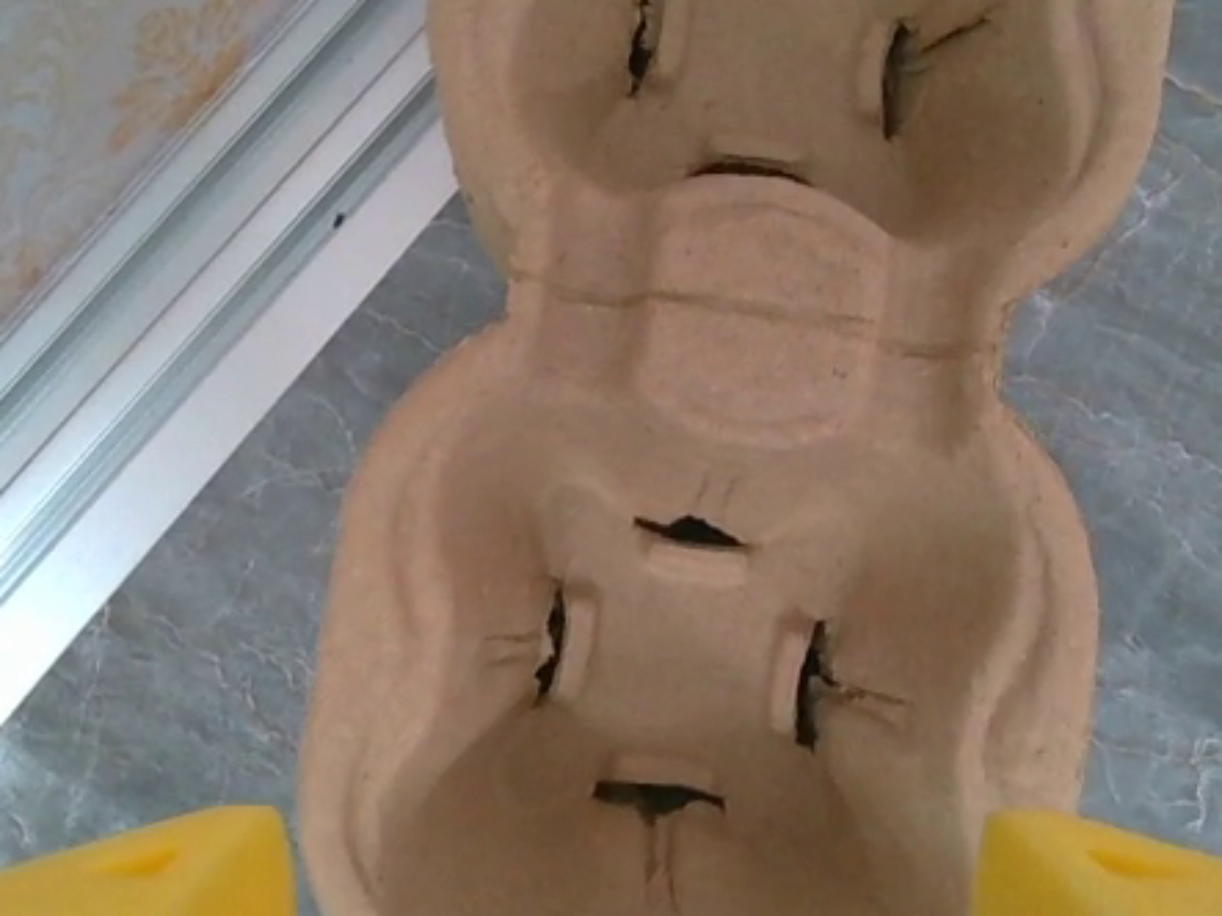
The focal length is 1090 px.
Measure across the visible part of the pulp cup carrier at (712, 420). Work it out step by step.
Real size ≈ 9.1 cm
Opposite edges: (416, 386), (1049, 459)
Apparent size = √((1049 - 416)² + (459 - 386)²) = 637 px
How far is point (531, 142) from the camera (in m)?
0.159
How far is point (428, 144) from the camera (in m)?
0.266
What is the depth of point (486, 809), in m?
0.173
